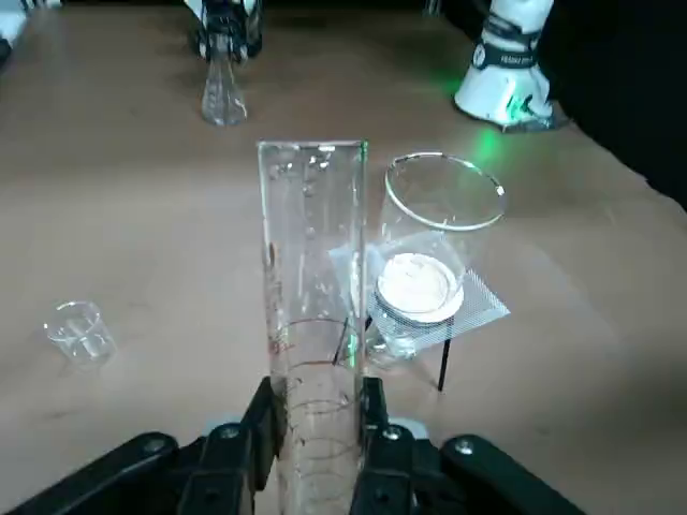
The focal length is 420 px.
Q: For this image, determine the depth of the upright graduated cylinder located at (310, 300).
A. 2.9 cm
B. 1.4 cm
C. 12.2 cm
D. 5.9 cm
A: C. 12.2 cm
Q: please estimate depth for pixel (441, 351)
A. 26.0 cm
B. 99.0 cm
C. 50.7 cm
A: C. 50.7 cm
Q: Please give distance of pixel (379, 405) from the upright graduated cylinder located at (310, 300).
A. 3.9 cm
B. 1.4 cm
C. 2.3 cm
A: A. 3.9 cm
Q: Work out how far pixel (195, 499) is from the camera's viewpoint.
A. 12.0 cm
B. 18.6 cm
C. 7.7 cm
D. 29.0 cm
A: C. 7.7 cm
